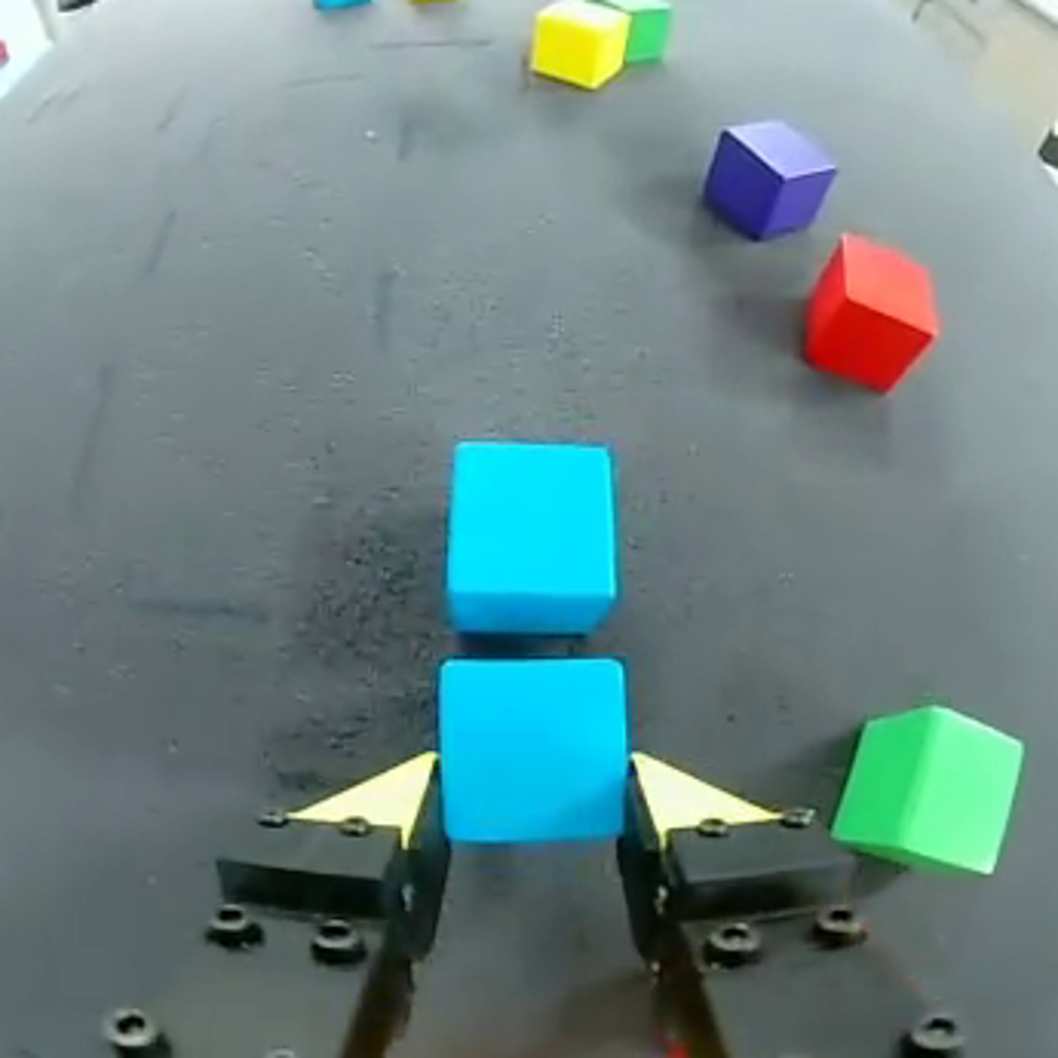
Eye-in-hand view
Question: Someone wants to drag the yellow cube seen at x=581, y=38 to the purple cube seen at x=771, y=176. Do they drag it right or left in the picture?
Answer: Right

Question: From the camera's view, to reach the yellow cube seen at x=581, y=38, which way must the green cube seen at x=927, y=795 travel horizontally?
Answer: Left

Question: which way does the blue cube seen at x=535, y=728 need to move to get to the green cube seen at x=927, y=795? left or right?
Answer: Right

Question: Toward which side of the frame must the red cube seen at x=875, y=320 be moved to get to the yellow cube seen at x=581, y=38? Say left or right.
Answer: Left

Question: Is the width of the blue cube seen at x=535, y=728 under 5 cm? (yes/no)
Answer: Yes

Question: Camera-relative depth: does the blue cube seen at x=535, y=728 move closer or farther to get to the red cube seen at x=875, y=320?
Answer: Farther

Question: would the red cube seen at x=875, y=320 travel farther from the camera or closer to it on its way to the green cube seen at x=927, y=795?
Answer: Closer

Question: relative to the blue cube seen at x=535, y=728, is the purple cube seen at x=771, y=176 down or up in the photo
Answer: Up

